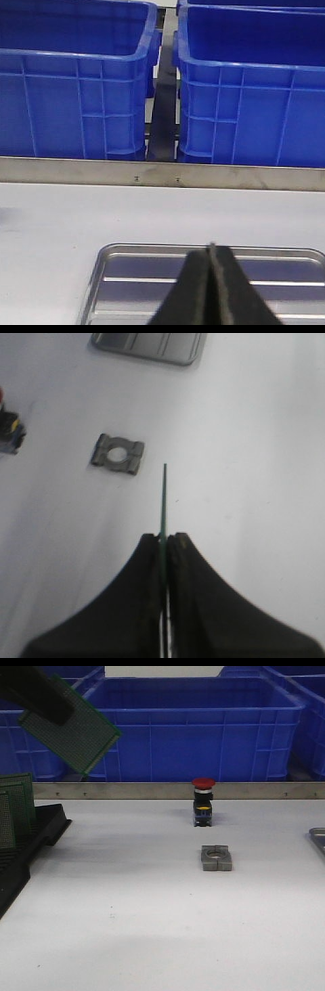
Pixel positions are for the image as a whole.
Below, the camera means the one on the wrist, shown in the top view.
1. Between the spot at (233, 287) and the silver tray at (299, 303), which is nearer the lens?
the spot at (233, 287)
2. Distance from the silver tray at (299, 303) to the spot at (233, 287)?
~335mm
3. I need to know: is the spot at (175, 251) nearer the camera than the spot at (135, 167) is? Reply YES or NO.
YES
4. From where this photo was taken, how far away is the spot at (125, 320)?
~370mm
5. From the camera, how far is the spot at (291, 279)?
~420mm
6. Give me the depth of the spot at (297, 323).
~365mm
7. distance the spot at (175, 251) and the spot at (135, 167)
~173mm
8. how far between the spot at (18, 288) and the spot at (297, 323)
~251mm
